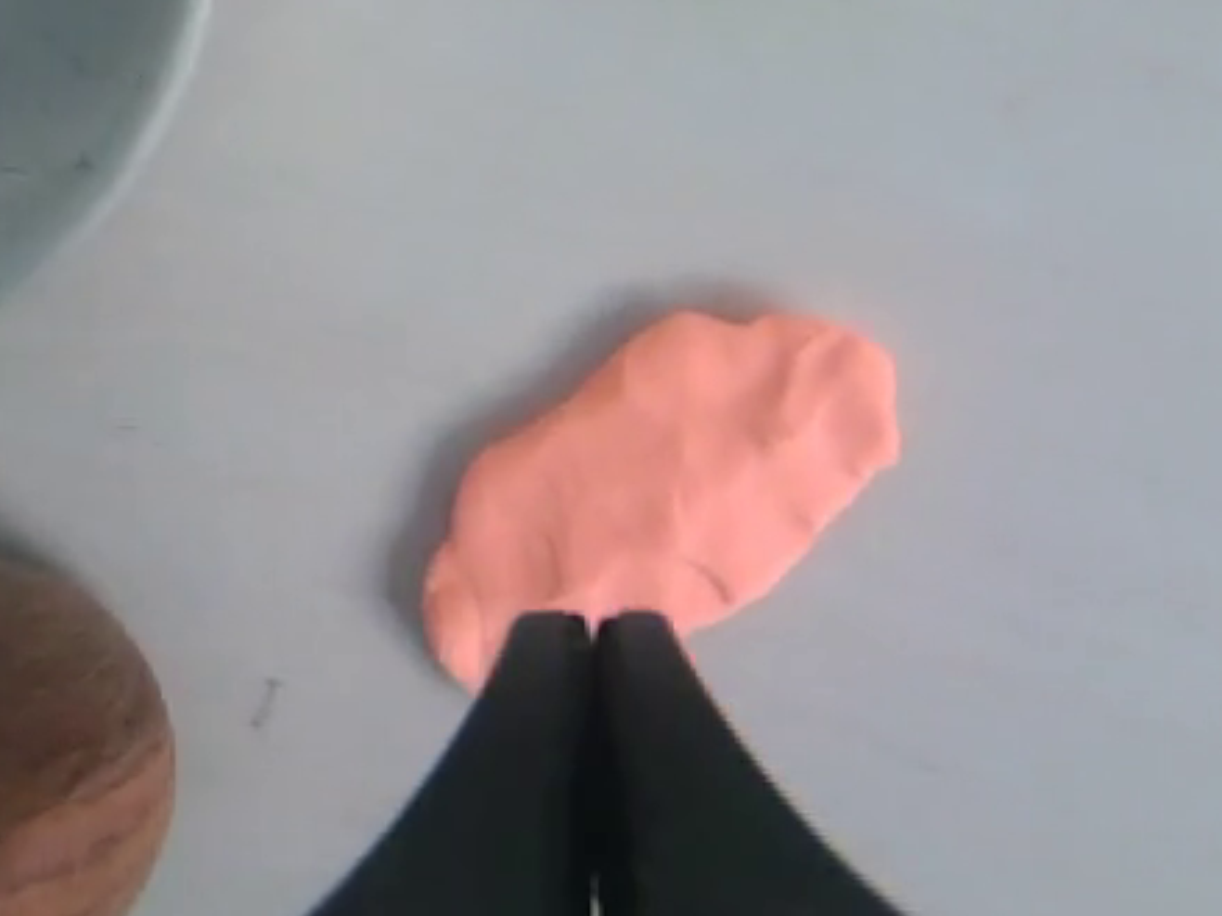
### Edge to edge, how wide is the clay? [centimetres] Tell me briefly.
The estimated width of the clay is 4.3 cm.

### The clay, length end to end? [centimetres] Tell me briefly.
The longest side of the clay is approximately 8.6 cm.

### From this vantage point, how far off is the clay? [centimetres] Tell me briefly.
The clay appears at a camera distance of 21.0 cm.

